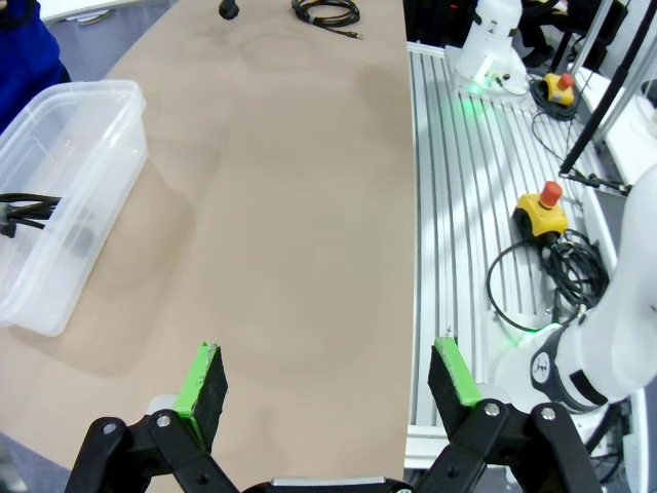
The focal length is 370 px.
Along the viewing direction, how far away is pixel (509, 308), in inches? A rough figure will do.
22 in
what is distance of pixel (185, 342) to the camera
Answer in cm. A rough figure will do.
36 cm
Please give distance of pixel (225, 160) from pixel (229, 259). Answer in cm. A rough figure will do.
16 cm
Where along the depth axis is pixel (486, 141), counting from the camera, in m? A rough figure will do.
0.76 m
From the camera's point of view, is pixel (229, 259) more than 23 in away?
no
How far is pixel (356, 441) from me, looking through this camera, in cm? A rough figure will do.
32 cm
